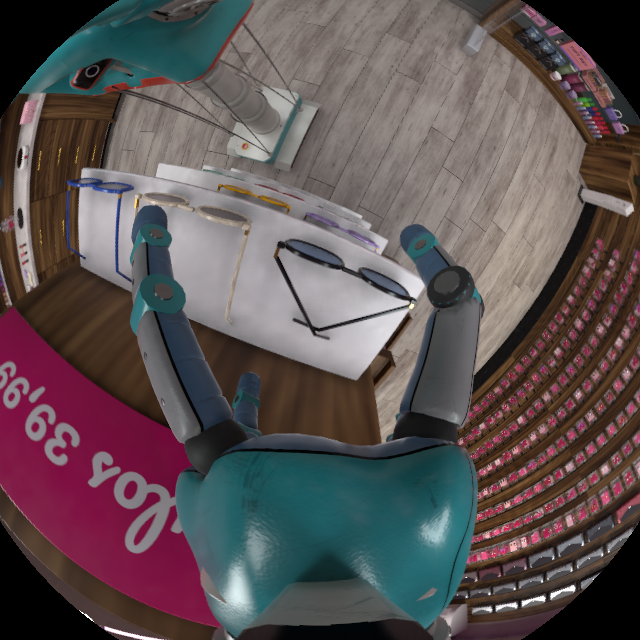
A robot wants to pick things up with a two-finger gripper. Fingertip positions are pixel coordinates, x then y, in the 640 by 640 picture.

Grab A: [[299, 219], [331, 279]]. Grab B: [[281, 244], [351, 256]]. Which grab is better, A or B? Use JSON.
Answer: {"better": "A", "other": "too_narrow"}

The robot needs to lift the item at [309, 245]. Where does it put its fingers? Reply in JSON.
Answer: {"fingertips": [[348, 286], [385, 257]]}

